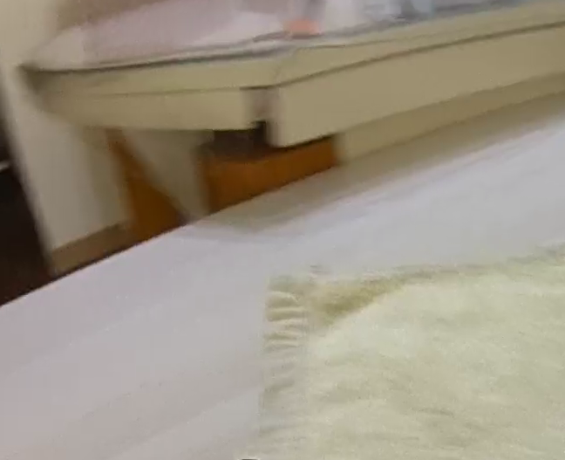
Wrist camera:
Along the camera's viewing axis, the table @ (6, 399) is 28 centimeters out.
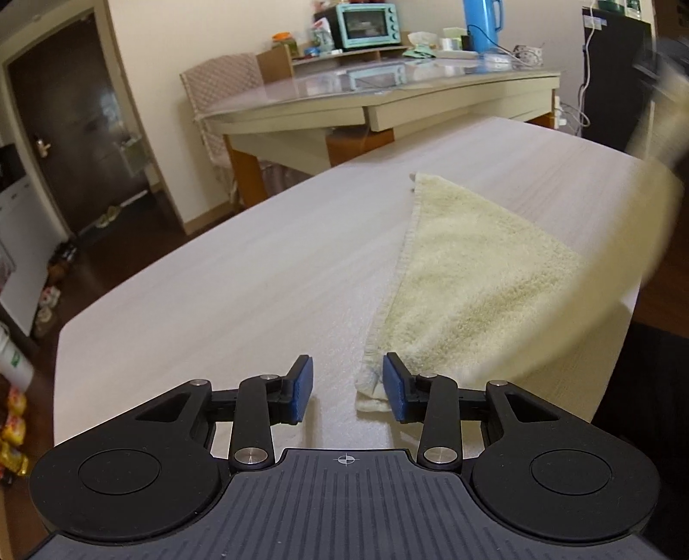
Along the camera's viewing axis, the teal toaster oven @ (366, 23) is 144 centimeters out.
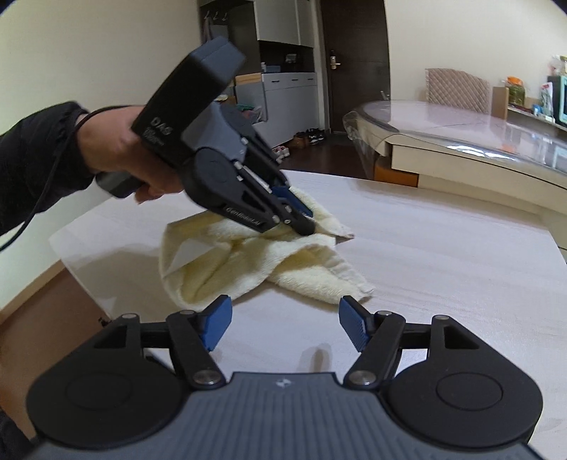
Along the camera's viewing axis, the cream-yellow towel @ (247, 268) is 24 centimeters out.
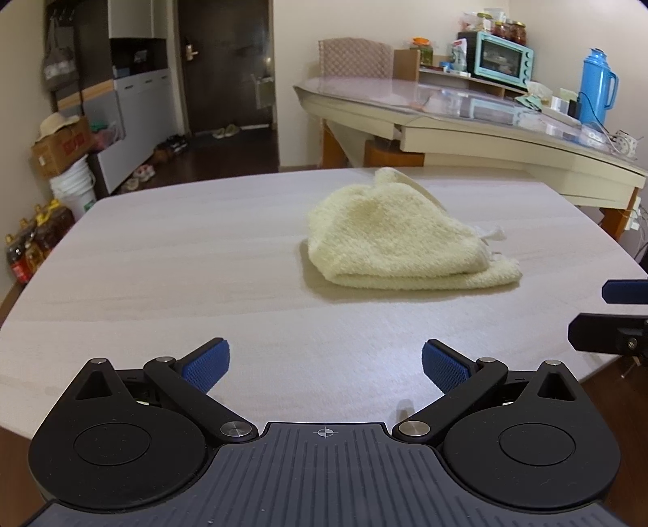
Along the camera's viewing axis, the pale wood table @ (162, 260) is 27 centimeters out.
